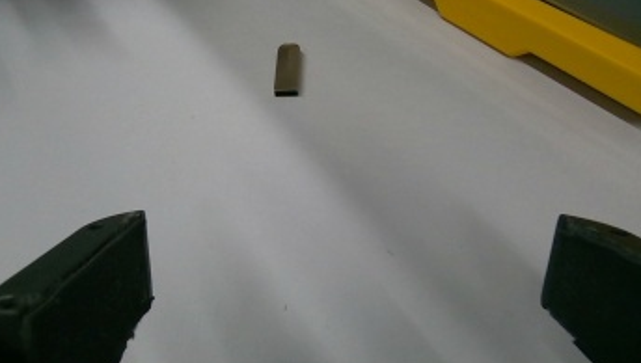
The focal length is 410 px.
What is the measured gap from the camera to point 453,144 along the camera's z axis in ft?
0.598

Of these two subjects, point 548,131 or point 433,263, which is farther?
point 548,131

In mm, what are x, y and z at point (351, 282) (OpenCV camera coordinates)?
(11, 37, 147)

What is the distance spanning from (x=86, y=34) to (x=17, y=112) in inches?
2.68

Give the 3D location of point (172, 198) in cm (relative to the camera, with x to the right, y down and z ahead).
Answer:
(-6.4, 0.7, 17.2)

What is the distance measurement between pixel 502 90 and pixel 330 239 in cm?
11.6

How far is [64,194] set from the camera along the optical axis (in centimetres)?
17.6

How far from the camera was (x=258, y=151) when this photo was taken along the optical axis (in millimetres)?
185

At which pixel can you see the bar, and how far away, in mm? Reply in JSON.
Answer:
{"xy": [287, 71], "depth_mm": 211}

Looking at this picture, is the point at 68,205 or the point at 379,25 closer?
the point at 68,205

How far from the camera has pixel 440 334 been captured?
135mm

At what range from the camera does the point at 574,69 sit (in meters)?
0.193

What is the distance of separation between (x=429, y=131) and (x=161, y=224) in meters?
0.124

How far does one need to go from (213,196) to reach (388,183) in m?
0.074

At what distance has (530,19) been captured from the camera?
0.196 meters

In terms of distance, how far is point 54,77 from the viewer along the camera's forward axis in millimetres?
224

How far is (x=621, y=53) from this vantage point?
17.6 centimetres

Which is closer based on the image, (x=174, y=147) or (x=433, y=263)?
(x=433, y=263)
